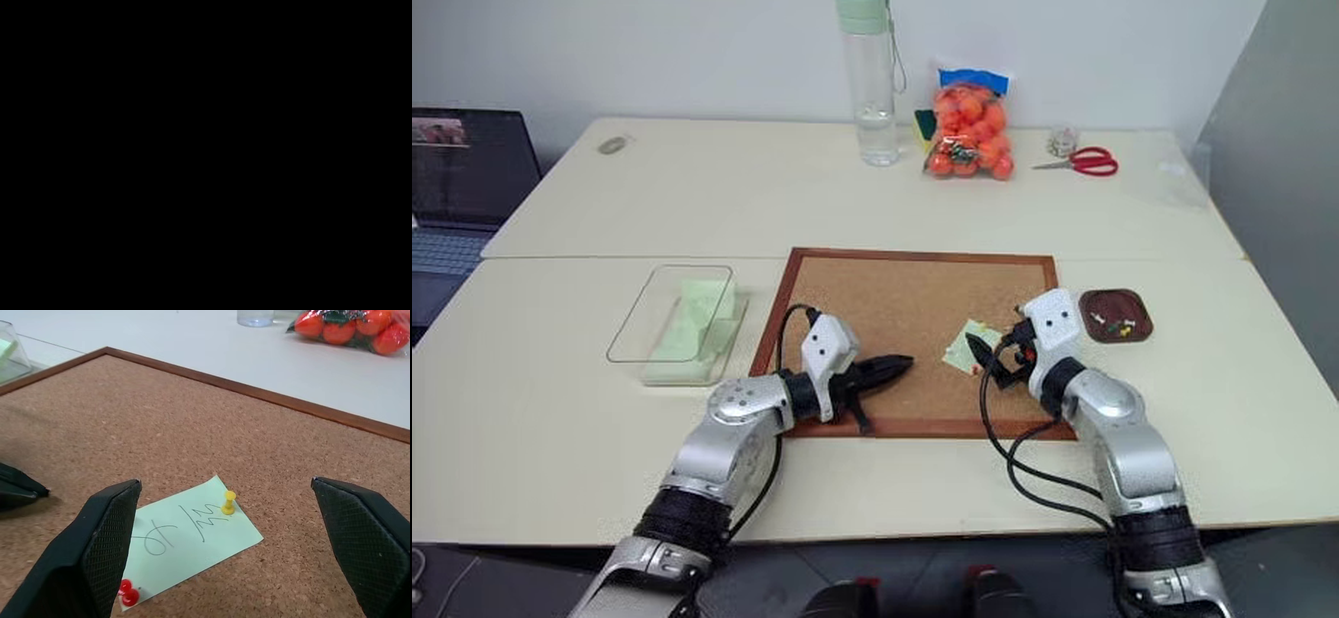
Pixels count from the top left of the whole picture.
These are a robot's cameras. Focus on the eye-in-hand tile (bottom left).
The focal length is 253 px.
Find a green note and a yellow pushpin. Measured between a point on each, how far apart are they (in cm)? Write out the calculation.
Green note: at (186, 544), depth ≈ 13.1 cm
Yellow pushpin: at (228, 503), depth ≈ 14.1 cm
Offset in the image plane ≈ 3.0 cm
Depth offset = 14.1 - 13.1 = 1.0 cm
Distance = sqrt(offset in the image plane^2 + depth offset^2) = sqrt(3.0^2 + 1.0^2) = 3.2 cm
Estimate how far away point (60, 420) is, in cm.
21.8
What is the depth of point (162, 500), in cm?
15.3
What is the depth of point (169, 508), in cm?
14.8
